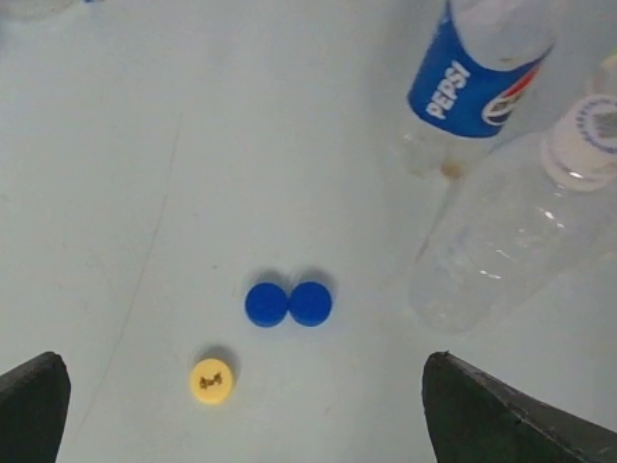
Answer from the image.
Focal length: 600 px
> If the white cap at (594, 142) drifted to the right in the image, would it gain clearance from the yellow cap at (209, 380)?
yes
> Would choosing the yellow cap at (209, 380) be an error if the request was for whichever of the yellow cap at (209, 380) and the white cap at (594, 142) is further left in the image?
no
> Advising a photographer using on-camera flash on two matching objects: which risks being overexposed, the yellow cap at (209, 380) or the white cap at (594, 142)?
the white cap
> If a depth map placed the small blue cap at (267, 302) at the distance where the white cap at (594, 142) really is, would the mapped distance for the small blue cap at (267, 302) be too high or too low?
too low
